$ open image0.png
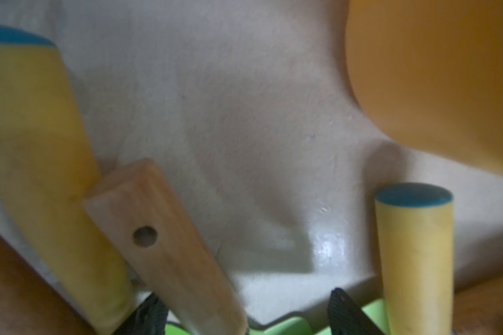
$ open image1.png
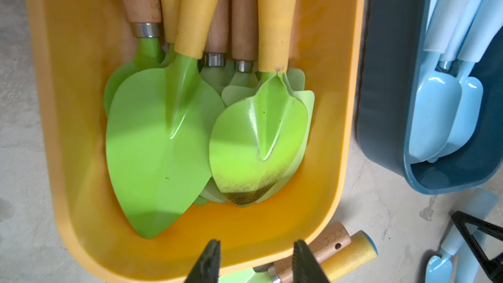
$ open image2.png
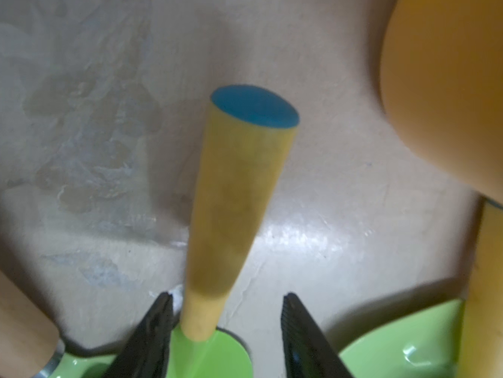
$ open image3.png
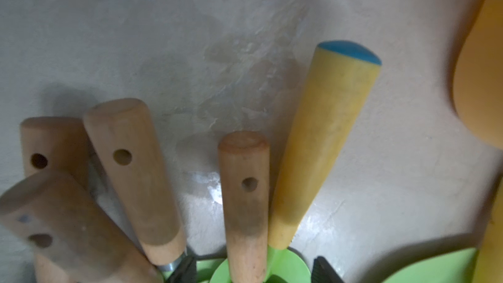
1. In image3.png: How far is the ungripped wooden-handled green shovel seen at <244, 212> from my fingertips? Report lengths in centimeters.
I estimate 2.6 centimetres.
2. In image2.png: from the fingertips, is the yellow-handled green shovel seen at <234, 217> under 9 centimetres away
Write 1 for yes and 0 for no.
1
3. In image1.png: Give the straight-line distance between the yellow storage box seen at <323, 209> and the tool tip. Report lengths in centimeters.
My estimate: 7.0 centimetres.
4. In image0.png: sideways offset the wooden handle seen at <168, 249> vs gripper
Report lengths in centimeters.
Best guess: 2.7 centimetres left.
